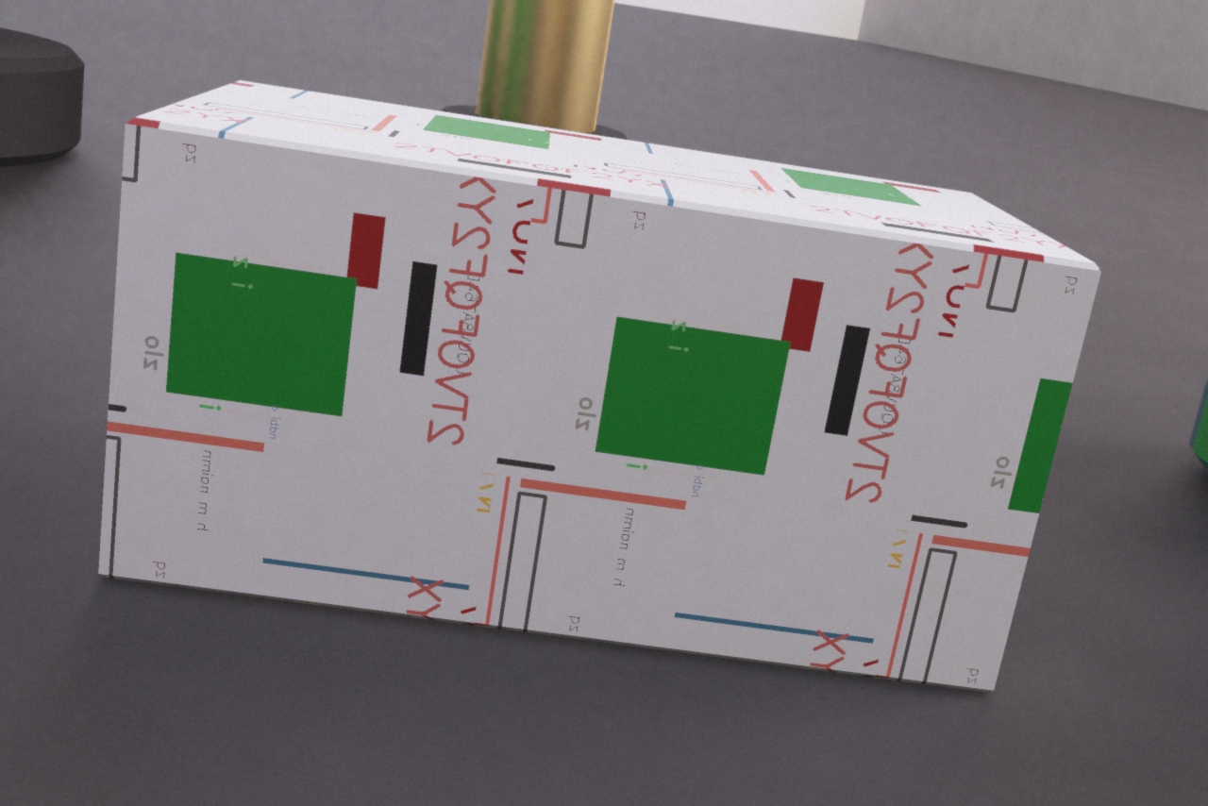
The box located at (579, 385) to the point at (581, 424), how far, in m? 0.005 metres
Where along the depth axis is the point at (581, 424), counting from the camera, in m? 0.196 metres
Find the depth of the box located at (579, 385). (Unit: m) 0.194 metres
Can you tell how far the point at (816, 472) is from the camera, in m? 0.198 metres
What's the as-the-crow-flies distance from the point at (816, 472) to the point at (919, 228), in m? 0.036 metres
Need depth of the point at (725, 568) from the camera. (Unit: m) 0.202 metres
